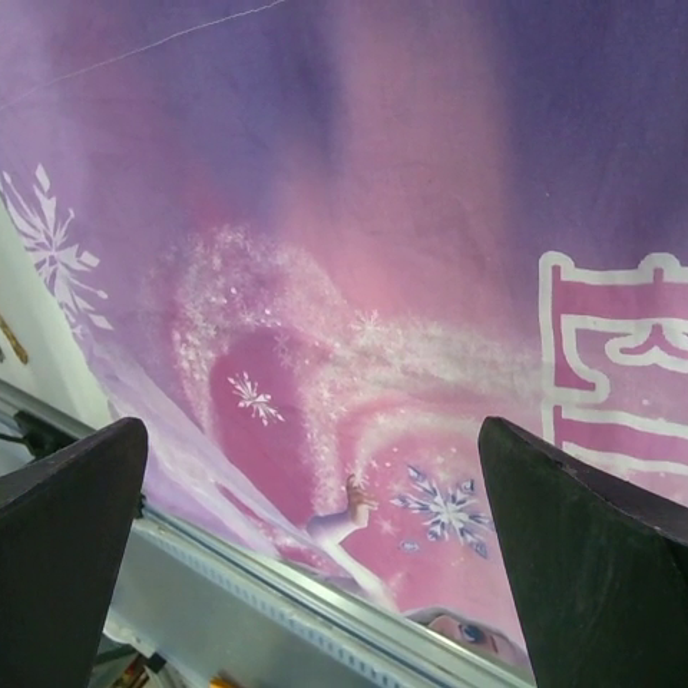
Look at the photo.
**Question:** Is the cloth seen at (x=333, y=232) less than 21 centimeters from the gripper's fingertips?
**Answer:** yes

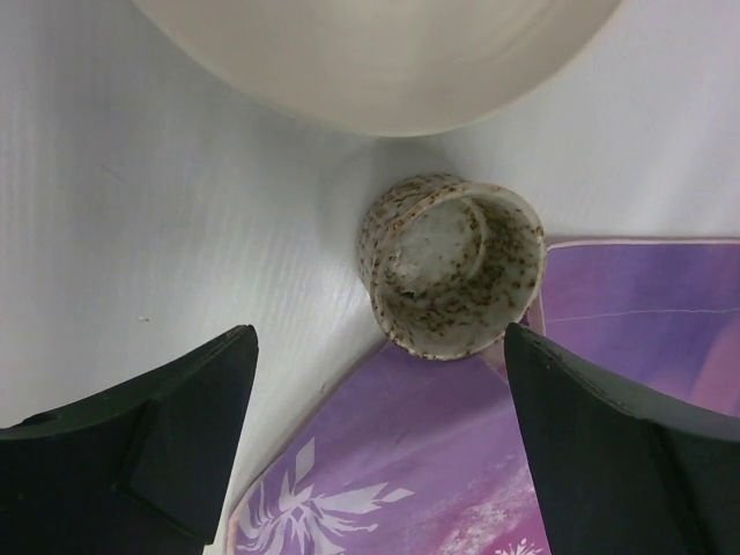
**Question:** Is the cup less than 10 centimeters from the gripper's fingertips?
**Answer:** yes

